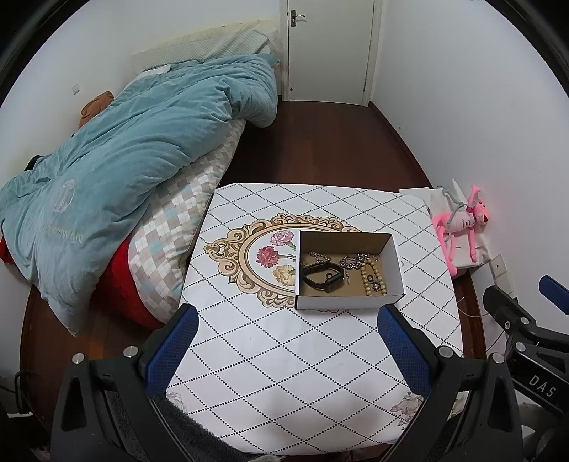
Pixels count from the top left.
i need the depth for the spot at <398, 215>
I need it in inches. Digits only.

19.2

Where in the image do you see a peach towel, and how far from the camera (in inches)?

Peach towel not visible.

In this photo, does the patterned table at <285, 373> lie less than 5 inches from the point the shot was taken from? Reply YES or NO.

NO.

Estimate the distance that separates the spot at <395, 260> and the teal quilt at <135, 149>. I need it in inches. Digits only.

23.2

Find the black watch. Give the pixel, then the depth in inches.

<322, 276>, 15.8 inches

